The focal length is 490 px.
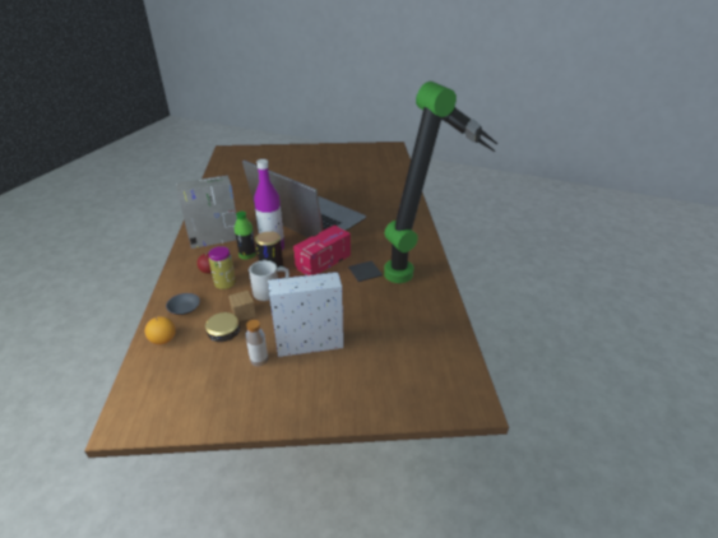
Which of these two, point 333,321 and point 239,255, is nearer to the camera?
point 333,321

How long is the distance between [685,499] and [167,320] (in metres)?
2.039

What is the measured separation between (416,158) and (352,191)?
2.245 feet

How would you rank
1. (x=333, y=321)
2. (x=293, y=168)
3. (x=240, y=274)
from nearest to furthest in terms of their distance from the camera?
(x=333, y=321) < (x=240, y=274) < (x=293, y=168)

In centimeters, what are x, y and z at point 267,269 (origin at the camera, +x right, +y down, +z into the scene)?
(-26.7, 0.2, 141.1)

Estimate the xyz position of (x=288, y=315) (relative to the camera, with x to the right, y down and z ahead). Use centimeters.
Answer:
(-16.5, 10.9, 114.0)

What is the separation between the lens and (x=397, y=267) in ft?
4.721

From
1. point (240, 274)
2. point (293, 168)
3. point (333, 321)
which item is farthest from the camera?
point (293, 168)

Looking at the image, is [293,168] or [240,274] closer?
[240,274]

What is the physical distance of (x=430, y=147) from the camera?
1249 mm

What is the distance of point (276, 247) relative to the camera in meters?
1.448

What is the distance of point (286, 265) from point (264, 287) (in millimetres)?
179

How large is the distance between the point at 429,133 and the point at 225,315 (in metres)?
0.706

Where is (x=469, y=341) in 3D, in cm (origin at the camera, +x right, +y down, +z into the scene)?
(28.7, 18.7, 126.0)

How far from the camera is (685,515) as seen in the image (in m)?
1.841

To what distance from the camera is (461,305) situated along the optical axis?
137.5 centimetres

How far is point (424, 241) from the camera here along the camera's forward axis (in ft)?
5.382

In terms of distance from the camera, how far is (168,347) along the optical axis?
4.061 ft

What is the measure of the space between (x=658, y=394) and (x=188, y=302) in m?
2.188

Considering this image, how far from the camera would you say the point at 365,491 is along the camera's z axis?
1.915 metres

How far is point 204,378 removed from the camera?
1.156m

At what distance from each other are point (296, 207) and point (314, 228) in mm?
91
